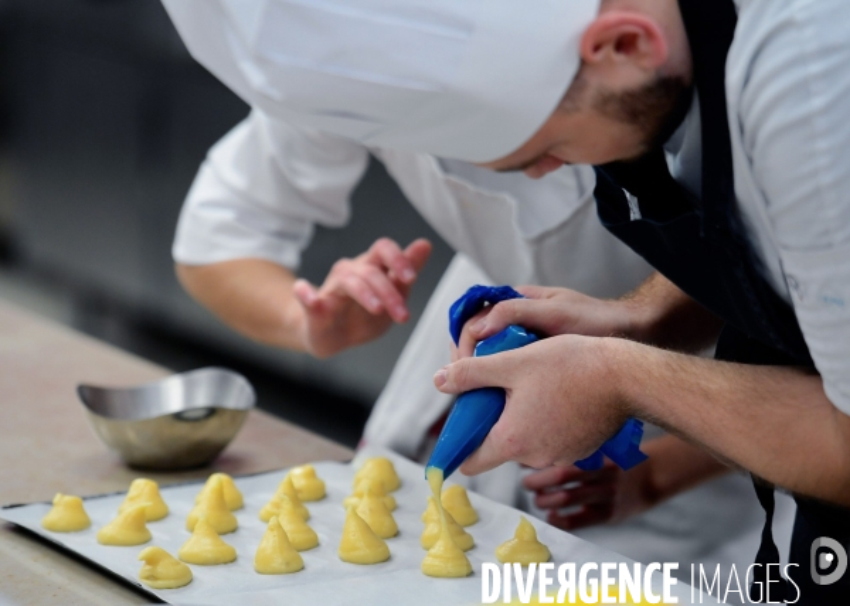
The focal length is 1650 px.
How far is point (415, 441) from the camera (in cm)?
172.2
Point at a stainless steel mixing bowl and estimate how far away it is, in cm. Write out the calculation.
Position in the image: (170, 416)
Opposite edges: (92, 426), (252, 407)
Size in the image = √((252 − 92)² + (426 − 407)²) = 161 px
Physical size ≈ 15.0 cm
Depth = focal length × physical size / size in the image = 1650 × 15.0 / 161 = 153.7 cm
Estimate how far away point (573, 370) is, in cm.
125.1
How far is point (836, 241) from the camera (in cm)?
113.8
